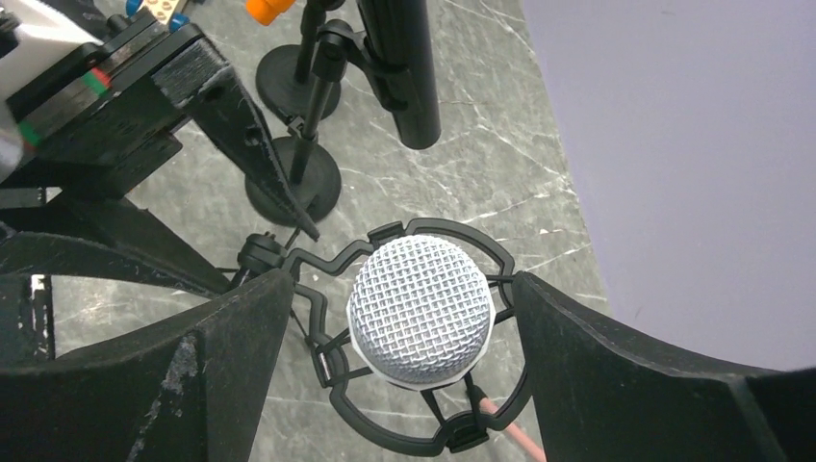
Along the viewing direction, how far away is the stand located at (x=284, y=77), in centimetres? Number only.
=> 53.4
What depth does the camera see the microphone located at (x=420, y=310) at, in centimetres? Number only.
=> 12.3
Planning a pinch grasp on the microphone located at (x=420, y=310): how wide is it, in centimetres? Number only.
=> 4.4
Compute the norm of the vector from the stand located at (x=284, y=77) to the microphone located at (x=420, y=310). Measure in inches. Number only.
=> 19.5
